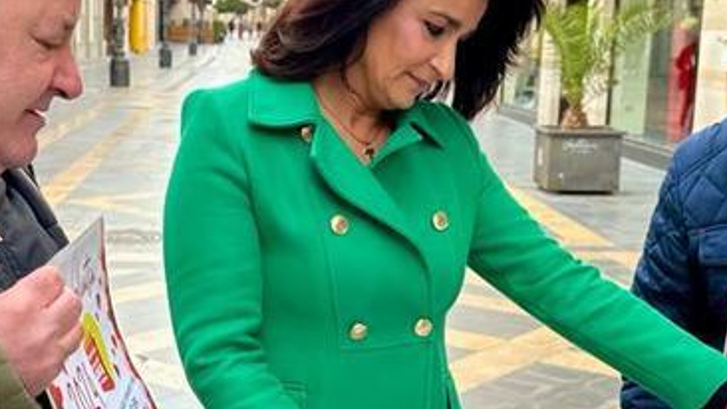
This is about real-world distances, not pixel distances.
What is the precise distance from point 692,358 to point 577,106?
10380mm

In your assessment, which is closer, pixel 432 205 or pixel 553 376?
pixel 432 205

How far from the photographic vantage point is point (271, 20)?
207cm

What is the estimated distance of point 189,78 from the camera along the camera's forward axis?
34303 millimetres

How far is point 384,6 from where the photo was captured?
1833 mm

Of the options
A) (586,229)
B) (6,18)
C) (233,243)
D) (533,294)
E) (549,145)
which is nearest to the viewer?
(6,18)

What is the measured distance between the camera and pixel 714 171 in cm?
199

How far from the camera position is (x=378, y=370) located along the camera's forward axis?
6.02 ft

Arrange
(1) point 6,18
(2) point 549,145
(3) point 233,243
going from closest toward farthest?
(1) point 6,18 < (3) point 233,243 < (2) point 549,145

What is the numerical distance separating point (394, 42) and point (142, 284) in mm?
5932

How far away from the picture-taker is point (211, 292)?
173 centimetres

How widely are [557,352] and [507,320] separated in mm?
734

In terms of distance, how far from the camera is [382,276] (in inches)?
71.9

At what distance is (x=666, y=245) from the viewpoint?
2080 millimetres

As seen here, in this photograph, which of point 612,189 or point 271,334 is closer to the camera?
point 271,334

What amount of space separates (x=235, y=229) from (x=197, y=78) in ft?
111

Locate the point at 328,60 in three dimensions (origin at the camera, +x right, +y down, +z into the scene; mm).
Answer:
(-59, -238, 1899)

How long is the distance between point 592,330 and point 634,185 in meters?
11.2

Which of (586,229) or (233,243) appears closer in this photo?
(233,243)

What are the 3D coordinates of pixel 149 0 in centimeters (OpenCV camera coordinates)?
(-1294, -1229, 6903)

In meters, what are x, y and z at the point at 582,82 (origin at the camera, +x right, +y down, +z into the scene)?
(2.29, -1.28, 12.10)

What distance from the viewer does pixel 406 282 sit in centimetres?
185

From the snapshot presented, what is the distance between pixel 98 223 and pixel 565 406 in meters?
4.25
